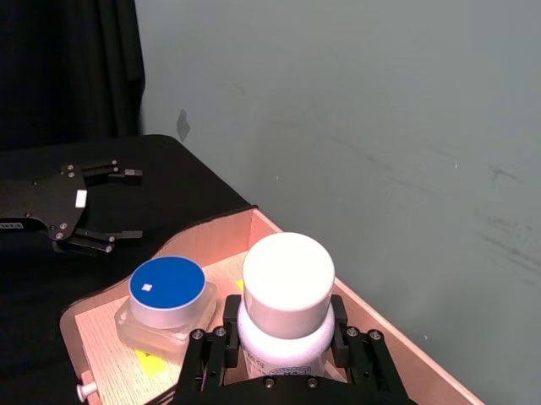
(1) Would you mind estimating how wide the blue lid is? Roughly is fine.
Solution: 5cm, roughly.
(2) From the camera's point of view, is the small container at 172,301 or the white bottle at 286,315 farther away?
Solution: I think the small container.
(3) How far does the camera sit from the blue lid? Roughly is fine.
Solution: The camera is 24cm from the blue lid.
